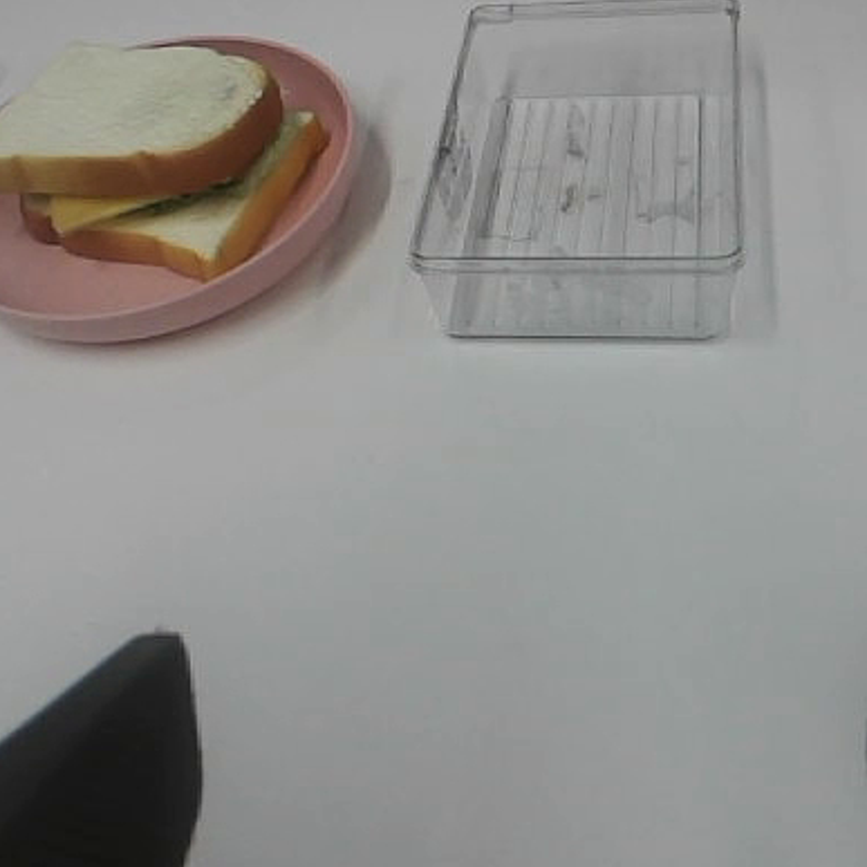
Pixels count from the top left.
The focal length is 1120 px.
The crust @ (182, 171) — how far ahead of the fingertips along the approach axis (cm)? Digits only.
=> 40.2
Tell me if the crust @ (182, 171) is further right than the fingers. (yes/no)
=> No
